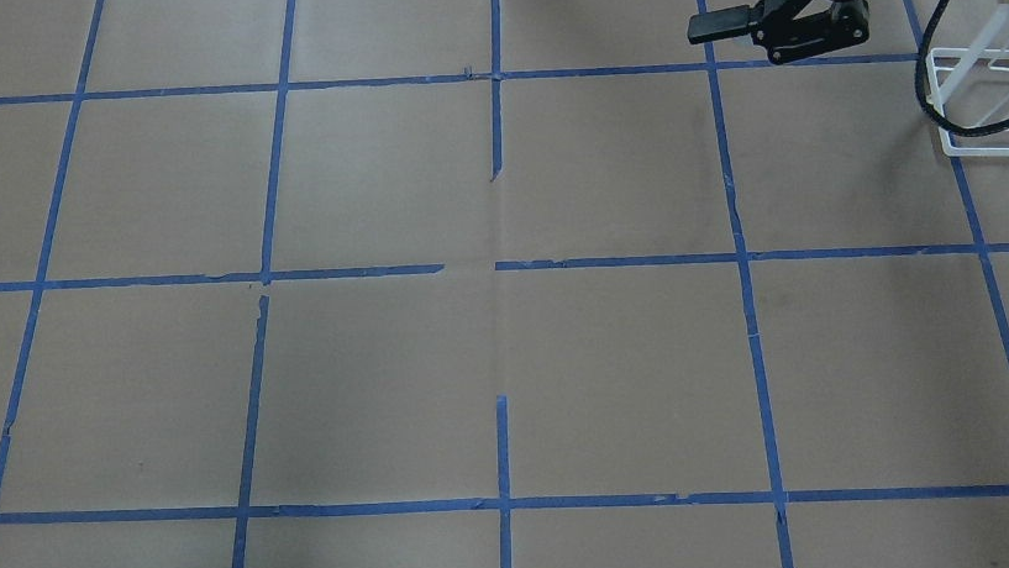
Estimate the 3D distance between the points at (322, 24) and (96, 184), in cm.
31.9
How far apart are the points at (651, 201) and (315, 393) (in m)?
0.395
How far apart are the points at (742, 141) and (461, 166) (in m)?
0.306
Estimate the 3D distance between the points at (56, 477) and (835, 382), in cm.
74.2
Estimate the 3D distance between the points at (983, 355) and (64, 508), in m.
0.877
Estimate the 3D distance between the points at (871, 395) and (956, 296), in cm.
13.9
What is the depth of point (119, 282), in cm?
90.2
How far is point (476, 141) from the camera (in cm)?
94.7
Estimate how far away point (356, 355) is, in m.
0.854
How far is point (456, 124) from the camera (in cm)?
95.6
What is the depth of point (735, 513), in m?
0.770
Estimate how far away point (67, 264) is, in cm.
90.9
